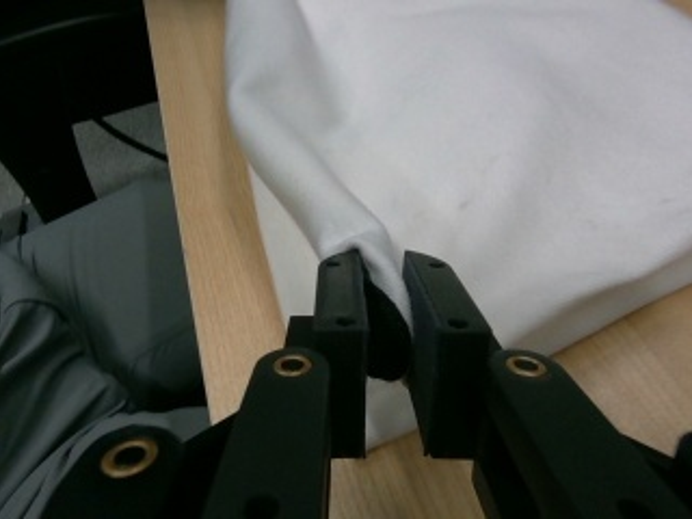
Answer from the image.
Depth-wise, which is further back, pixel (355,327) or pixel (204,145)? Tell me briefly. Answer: Pixel (204,145), it's more distant.
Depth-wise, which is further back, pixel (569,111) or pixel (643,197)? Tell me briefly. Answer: Pixel (569,111), it's more distant.
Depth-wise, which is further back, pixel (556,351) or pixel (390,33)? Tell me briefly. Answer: Pixel (390,33), it's more distant.
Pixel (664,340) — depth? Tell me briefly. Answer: 12.3 cm or so.
